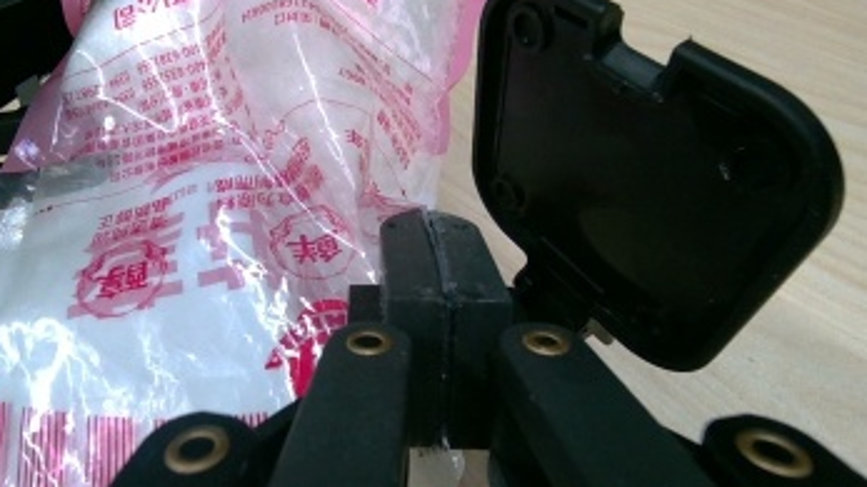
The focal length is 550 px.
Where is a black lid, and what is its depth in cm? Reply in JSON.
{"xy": [658, 171], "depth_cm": 9.8}
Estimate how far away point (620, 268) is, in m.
0.121
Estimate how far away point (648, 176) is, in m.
0.100
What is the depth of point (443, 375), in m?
0.082
